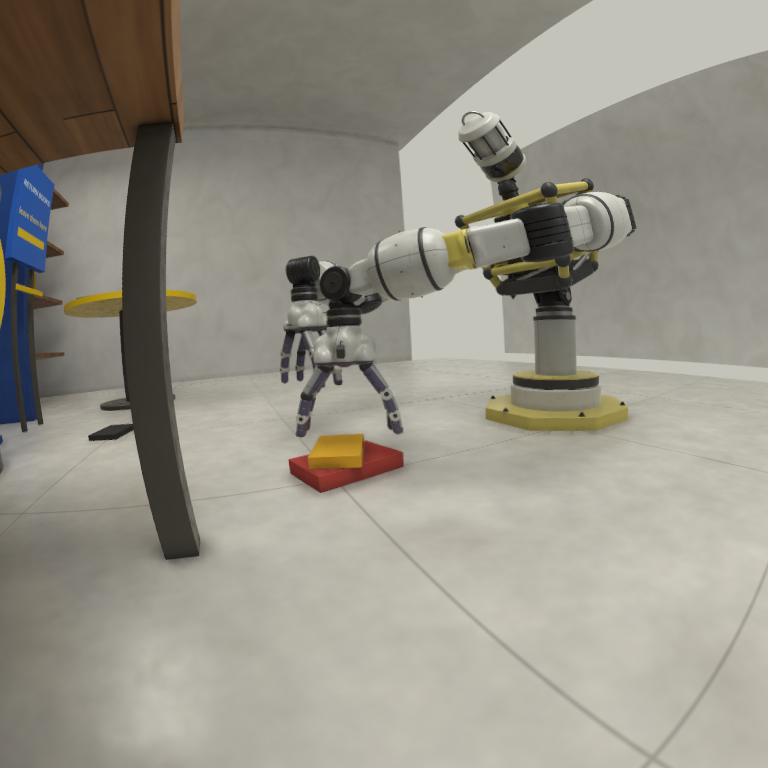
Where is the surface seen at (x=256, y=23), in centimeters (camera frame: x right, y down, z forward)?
(-114.7, -324.3, 202.8)

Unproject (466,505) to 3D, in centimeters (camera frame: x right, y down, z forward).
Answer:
(15.7, 23.2, 66.5)

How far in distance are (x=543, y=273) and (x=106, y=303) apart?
243.1cm

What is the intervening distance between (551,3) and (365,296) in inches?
133.19

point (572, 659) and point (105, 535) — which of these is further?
point (105, 535)

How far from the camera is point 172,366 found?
386.0cm

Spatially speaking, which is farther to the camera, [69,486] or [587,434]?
[587,434]

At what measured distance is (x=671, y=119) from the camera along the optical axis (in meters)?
2.538

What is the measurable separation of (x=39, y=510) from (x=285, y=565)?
0.669 meters

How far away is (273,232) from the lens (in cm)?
420.0

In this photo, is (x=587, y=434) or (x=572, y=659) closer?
(x=572, y=659)

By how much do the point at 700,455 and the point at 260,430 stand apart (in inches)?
58.00

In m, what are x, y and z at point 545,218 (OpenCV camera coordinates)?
(0.313, -0.321, 0.618)

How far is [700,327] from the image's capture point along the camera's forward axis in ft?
9.599

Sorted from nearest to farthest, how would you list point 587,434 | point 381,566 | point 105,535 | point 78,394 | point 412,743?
point 412,743
point 381,566
point 105,535
point 587,434
point 78,394

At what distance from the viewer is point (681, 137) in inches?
99.23

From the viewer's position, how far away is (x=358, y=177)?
4.569 metres

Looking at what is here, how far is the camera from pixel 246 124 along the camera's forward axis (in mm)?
3781

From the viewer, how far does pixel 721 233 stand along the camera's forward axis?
8.089 feet

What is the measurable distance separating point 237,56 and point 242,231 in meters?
2.145

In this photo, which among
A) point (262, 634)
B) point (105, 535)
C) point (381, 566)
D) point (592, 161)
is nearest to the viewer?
point (262, 634)

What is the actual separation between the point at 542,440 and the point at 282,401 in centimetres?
148.7

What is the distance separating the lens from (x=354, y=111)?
3830mm
